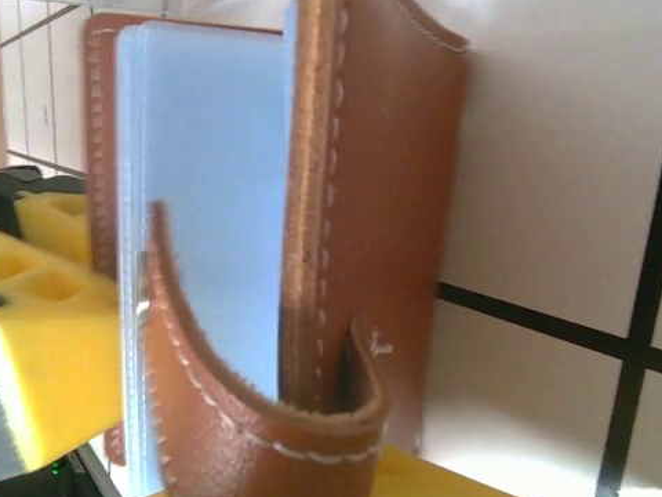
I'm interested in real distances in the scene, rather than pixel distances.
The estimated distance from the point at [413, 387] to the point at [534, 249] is 4 cm.
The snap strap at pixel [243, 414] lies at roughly 5 cm from the camera.
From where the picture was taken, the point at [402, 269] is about 10 cm away.
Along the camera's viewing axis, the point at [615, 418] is 10 cm out.
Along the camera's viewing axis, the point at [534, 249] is 11 cm out.
